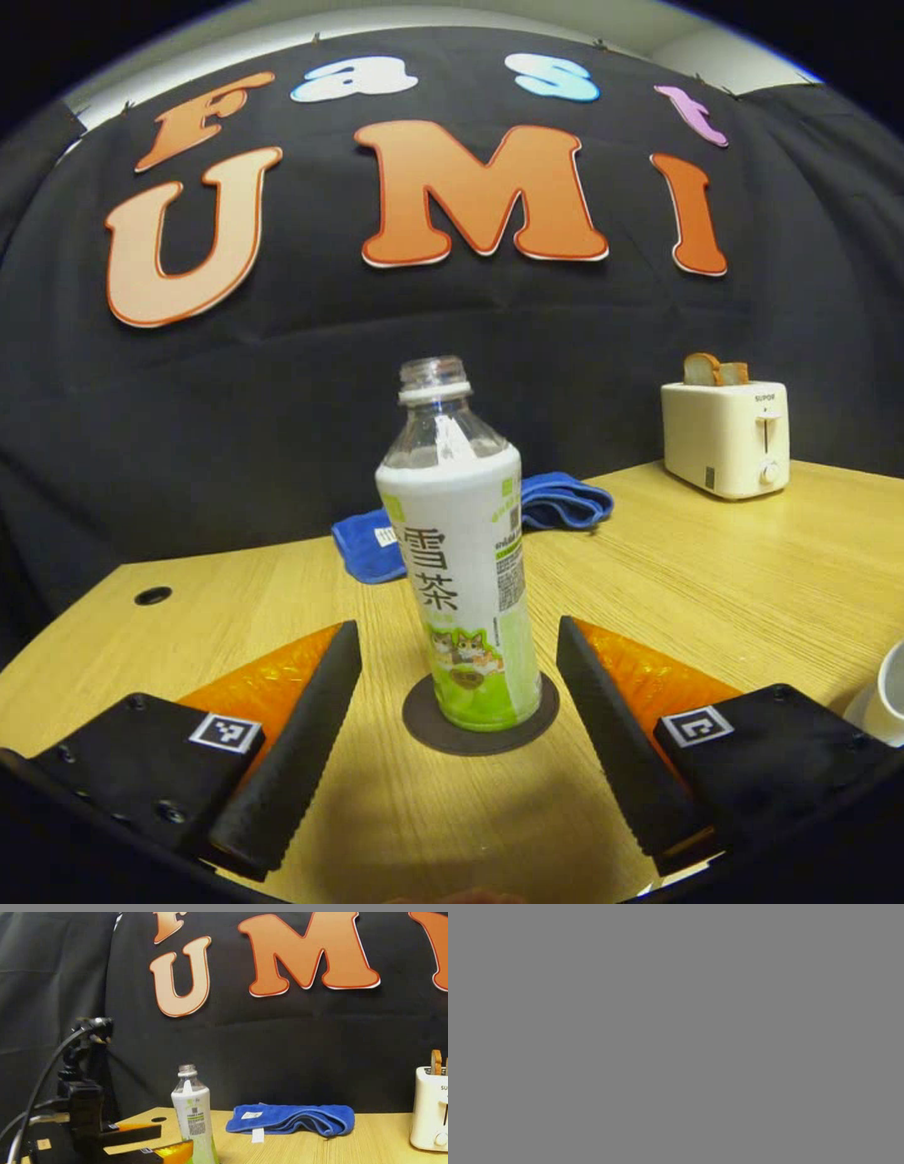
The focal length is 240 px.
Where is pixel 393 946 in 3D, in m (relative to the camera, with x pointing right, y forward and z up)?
(0.425, 0.458, 0.311)

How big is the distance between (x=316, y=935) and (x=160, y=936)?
64.7cm

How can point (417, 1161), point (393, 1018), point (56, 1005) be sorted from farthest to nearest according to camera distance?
1. point (56, 1005)
2. point (393, 1018)
3. point (417, 1161)

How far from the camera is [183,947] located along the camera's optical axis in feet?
2.781

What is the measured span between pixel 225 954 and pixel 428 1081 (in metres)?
0.692

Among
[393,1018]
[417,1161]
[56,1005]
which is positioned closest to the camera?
[417,1161]

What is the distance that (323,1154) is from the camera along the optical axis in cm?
36.9

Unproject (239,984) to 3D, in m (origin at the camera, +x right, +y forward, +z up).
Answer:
(0.045, 0.734, 0.194)

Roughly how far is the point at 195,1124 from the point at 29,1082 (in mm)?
963

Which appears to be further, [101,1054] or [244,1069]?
[101,1054]

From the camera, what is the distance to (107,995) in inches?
44.85

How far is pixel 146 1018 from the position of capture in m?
0.962

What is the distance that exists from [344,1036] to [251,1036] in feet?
0.910

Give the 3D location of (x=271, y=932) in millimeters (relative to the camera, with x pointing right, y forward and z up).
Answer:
(141, 665, 385)

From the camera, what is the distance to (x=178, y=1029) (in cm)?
86.7

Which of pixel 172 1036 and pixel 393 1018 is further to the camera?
pixel 172 1036

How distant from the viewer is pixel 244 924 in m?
0.710

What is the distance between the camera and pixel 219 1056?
30.92 inches

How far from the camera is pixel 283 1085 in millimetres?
675

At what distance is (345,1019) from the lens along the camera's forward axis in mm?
566

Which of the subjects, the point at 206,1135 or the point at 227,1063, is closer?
the point at 206,1135

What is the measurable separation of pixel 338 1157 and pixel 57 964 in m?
1.490

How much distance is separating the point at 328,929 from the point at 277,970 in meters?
0.217
